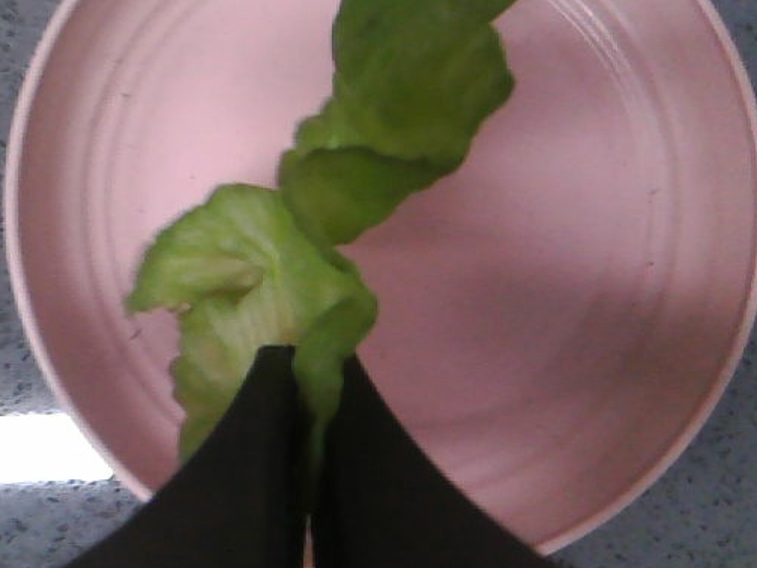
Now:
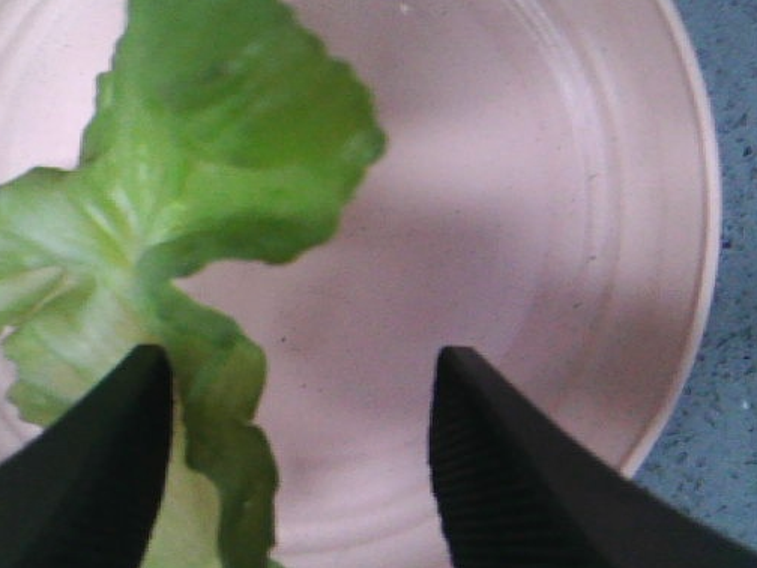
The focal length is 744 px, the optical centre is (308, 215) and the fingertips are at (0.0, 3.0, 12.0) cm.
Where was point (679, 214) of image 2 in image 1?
[732, 228]
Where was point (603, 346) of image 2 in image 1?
[656, 341]
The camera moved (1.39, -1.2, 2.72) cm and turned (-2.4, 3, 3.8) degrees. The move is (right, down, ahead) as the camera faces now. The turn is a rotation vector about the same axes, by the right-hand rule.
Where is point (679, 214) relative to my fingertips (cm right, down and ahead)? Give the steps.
Same point in image 1: (732, 228)
Lens distortion: small
Corrected for the turn = (732, 228) rotated by (2.4, -3, -3.8) degrees = (681, 171)
Shift in y = 171 - 214 = -43 px
Pixels from centre = 171 - 215 = -44 px
Depth = (focal length * move down - pixels from centre * move ahead) / shift = (744 * (-1.2) - (-44) * 2.72) / (-43) = (-892.8 - (-119.68)) / (-43) = -773.12 / (-43) = 18.0 cm
Right of the camera = (x - centre x) * depth / focal length = (679 - 308) * 18.0 / 744 = 9.0 cm
Down from the camera = (y - centre y) * depth / focal length = (214 - 215) * 18.0 / 744 = 0.0 cm
From the fingertips = (right, down, depth) - fingertips = (9.0, 0.0, 18.0) - (0.0, 3.0, 12.0) = (9.0, -3.0, 6.0) cm
Between the fingers? no
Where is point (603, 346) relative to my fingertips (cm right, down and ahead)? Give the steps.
Same point in image 1: (656, 341)
Lens distortion: small
Corrected for the turn = (656, 341) rotated by (2.4, -3, -3.8) degrees = (614, 285)
Shift in y = 285 - 346 = -61 px
Pixels from centre = 285 - 215 = 70 px
Depth = (focal length * move down - pixels from centre * move ahead) / shift = (744 * (-1.2) - 70 * 2.72) / (-61) = (-892.8 - 190.4) / (-61) = -1083.2 / (-61) = 17.8 cm
Right of the camera = (x - centre x) * depth / focal length = (603 - 308) * 17.8 / 744 = 7.1 cm
Down from the camera = (y - centre y) * depth / focal length = (346 - 215) * 17.8 / 744 = 3.1 cm
From the fingertips = (right, down, depth) - fingertips = (7.1, 3.1, 17.8) - (0.0, 3.0, 12.0) = (7.1, 0.1, 5.8) cm
Between the fingers? no
